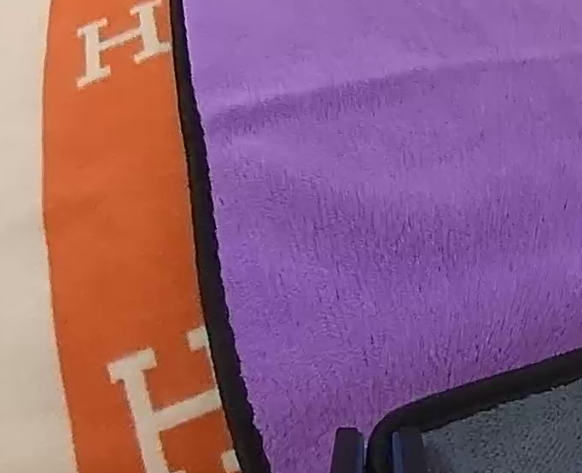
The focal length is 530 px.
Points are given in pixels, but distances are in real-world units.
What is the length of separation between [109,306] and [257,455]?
0.070 meters

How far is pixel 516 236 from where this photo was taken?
161 mm

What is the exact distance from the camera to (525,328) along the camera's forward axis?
14.6 centimetres

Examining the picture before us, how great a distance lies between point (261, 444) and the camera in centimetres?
13.8

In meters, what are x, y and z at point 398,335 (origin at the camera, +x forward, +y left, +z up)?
(0.149, -0.031, -0.029)

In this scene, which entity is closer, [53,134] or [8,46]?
[53,134]

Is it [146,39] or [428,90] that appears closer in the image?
[428,90]

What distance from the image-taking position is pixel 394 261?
16.0 centimetres

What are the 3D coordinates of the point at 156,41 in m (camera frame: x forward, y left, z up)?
(0.225, 0.063, 0.090)

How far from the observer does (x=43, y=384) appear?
0.156 meters

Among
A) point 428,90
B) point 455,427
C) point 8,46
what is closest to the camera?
point 455,427

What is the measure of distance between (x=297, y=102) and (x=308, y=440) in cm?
12.0

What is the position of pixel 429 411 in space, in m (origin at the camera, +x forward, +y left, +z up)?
(0.113, -0.031, -0.040)

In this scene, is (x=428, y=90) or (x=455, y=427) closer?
(x=455, y=427)

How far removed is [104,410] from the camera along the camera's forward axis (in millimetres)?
151

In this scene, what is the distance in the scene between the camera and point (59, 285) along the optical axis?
6.79 inches

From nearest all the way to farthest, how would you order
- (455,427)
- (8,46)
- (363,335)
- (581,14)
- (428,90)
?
(455,427) → (363,335) → (428,90) → (581,14) → (8,46)

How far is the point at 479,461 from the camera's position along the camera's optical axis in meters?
0.110

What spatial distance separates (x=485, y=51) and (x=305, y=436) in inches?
6.60

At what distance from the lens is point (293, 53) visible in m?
0.207

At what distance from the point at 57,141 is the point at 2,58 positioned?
0.088m

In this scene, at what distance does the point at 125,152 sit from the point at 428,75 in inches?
4.75
